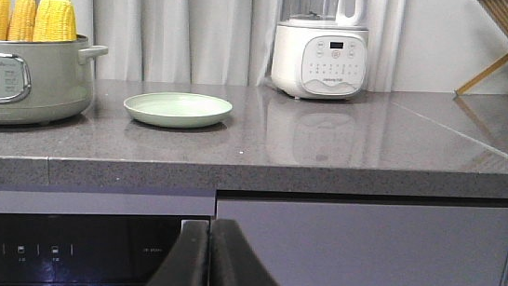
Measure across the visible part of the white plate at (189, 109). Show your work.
True size ~ 18.8 cm
Edge pixels: (127, 109), (231, 109)
Apparent size = 231 - 127 = 104 px
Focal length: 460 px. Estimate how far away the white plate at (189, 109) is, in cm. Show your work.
Distance = focal length * true size / apparent size = 460 * 18.8 / 104 = 83.2 cm
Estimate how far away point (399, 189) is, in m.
0.66
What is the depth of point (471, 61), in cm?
128.0
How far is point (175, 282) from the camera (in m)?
0.09
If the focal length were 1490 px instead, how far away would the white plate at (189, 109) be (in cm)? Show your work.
Distance = focal length * true size / apparent size = 1490 * 18.8 / 104 = 269.3 cm
